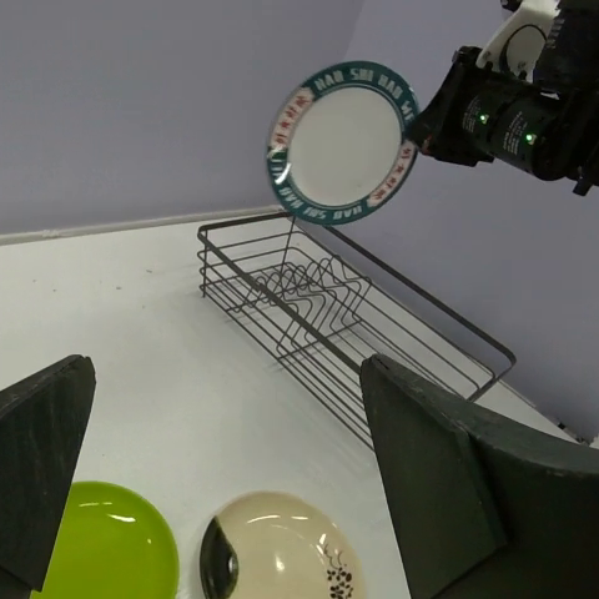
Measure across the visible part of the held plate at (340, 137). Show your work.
Physical size: about 19.2 cm
Edges: (339, 224), (344, 63)
Size in the image = sqrt((344 - 339)^2 + (224 - 63)^2) = 161 px
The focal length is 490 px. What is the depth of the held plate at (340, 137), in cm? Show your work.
Depth = focal length * physical size / size in the image = 490 * 19.2 / 161 = 58.4 cm
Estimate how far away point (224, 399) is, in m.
0.582
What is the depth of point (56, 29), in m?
0.606
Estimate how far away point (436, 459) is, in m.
0.095
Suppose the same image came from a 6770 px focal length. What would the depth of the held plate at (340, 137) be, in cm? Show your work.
Depth = focal length * physical size / size in the image = 6770 * 19.2 / 161 = 807.4 cm
